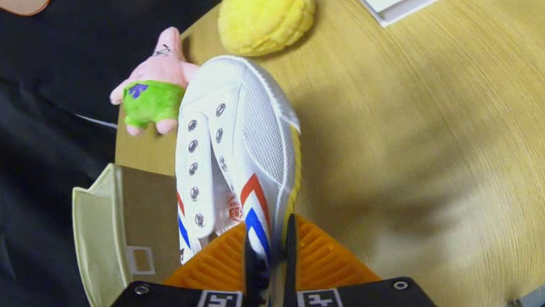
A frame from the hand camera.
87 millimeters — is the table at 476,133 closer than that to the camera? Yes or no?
no

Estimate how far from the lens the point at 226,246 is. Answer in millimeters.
about 118 millimeters

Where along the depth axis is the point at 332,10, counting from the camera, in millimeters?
about 328 millimeters

